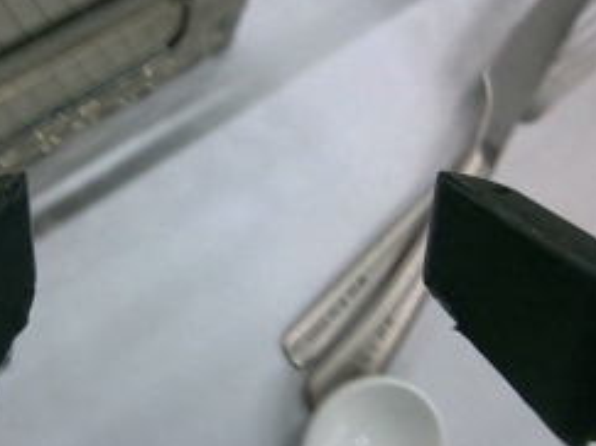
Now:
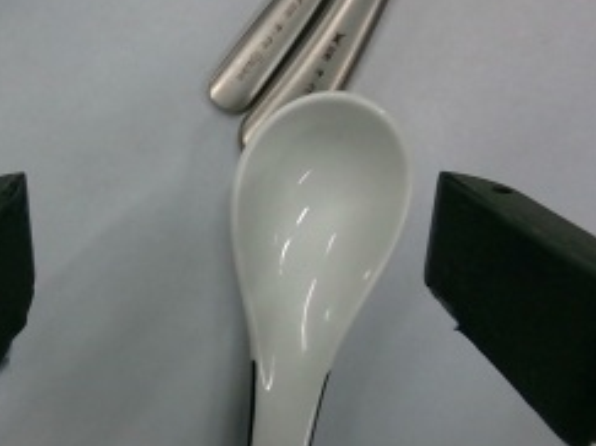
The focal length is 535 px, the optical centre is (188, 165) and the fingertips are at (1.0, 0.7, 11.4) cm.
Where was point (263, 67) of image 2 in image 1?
[329, 333]
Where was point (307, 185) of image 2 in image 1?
out of view
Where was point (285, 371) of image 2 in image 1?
out of view
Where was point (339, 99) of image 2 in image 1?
[389, 383]
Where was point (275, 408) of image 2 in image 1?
out of view
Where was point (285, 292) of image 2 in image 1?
out of view
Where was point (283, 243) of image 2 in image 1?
out of view
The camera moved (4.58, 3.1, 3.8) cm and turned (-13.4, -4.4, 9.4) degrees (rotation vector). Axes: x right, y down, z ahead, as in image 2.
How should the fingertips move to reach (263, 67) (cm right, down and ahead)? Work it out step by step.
Same point in image 1: (329, 333)
Lens distortion: small
Without the rotation = (329, 333) rotated by (13.4, 4.4, -9.4) degrees = (383, 178)
Parallax in x = 383 - 263 = 120 px
Pixels from centre = 383 - 188 = 195 px
Depth = (focal length * move right - pixels from centre * move ahead) / parallax = (535 * 4.58 - 195 * 3.8) / 120 = (2450.3 - 741) / 120 = 1709.3 / 120 = 14.2 cm
Right of the camera = (x - centre x) * depth / focal length = (263 - 188) * 14.2 / 535 = 2.0 cm
Down from the camera = (y - centre y) * depth / focal length = (67 - 165) * 14.2 / 535 = -2.6 cm
From the fingertips = (right, down, depth) - fingertips = (2.0, -2.6, 14.2) - (1.0, 0.7, 11.4) = (1.0, -3.3, 2.8) cm
Would closing now pinch that exact spot? no
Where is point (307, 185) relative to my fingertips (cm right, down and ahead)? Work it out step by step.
Same point in image 1: out of view, so can't triangulate
Depth by eye: about 13.1 cm
Right of the camera = (x - centre x) * depth / focal length = (307 - 188) * 13.1 / 535 = 2.9 cm
Down from the camera = (y - centre y) * depth / focal length = (185 - 165) * 13.1 / 535 = 0.5 cm
From the fingertips = (right, down, depth) - fingertips = (2.9, 0.5, 13.1) - (1.0, 0.7, 11.4) = (1.9, -0.2, 1.7) cm
Would closing now pinch that exact spot? no
